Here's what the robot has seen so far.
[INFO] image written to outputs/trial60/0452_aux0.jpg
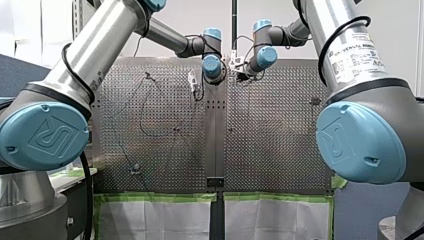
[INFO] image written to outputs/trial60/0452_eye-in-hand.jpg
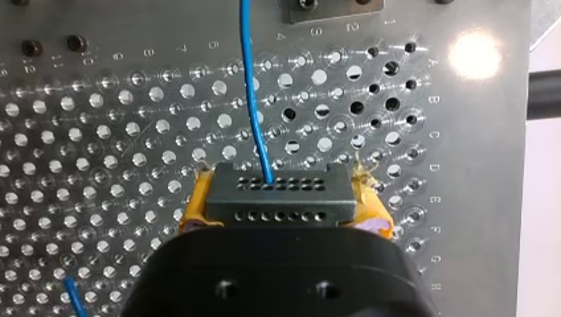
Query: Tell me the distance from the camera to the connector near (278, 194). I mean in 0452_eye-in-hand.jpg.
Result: Approx. 11.1 centimetres.
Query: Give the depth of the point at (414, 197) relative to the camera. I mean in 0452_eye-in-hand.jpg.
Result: Approx. 26.5 centimetres.
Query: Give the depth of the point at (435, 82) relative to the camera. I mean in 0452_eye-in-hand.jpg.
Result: Approx. 23.7 centimetres.
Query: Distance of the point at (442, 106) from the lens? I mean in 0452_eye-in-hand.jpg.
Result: Approx. 24.3 centimetres.
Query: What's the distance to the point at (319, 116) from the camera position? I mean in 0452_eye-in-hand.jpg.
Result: Approx. 24.5 centimetres.
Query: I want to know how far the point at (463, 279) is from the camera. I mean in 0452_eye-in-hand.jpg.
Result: Approx. 27.8 centimetres.
